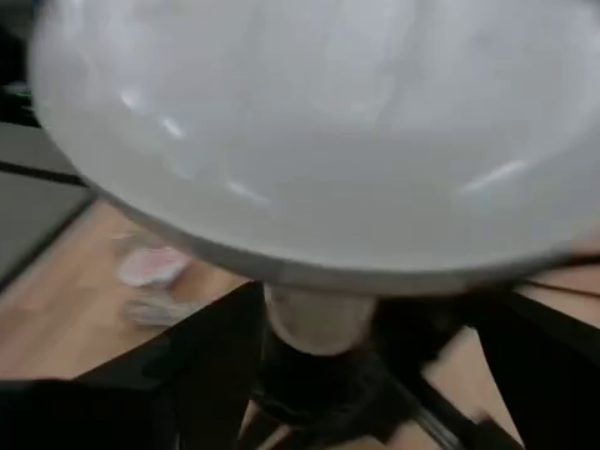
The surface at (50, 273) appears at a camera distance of 17 inches.
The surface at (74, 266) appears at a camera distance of 18 inches.
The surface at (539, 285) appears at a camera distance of 17 inches.
